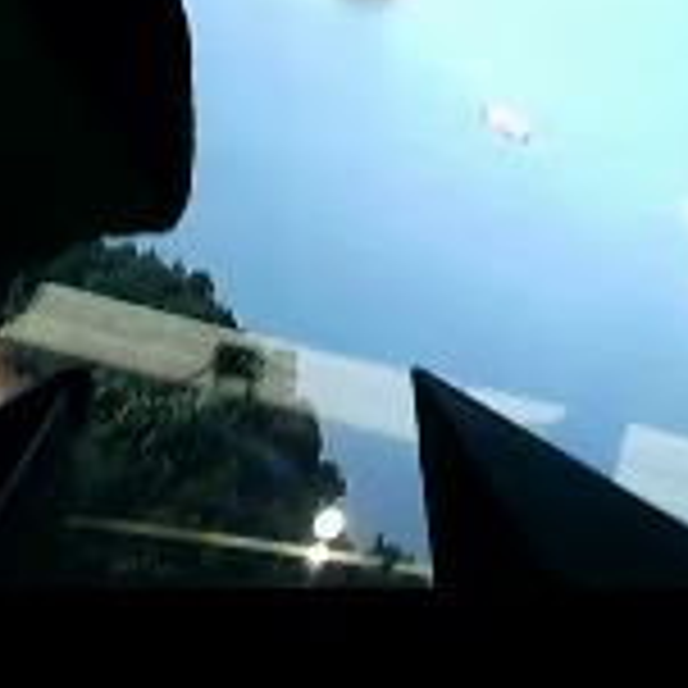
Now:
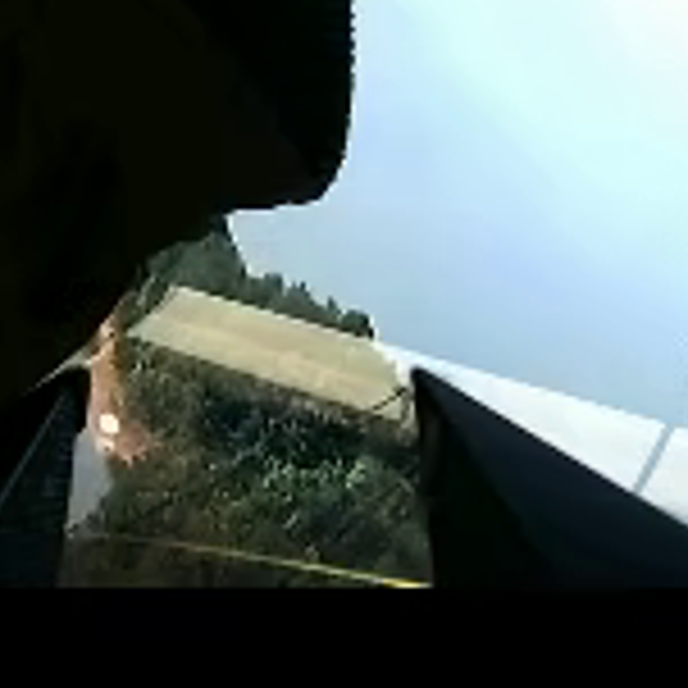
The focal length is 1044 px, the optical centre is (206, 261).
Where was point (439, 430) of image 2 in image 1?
on the gripper
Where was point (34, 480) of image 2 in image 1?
on the gripper
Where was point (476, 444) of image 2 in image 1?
on the gripper
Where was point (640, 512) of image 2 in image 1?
on the gripper
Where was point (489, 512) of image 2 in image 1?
on the gripper
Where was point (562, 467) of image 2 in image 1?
on the gripper
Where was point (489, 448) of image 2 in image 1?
on the gripper
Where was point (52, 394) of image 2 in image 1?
on the gripper
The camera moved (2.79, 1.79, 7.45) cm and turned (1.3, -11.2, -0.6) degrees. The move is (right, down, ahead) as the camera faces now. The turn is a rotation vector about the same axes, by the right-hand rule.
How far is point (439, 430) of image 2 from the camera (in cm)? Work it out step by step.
Match in image 1: it moves with the camera, so can't triangulate
Depth by eye ~ 14.6 cm
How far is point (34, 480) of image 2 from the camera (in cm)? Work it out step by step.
Match in image 1: it moves with the camera, so can't triangulate
Depth by eye ~ 13.8 cm
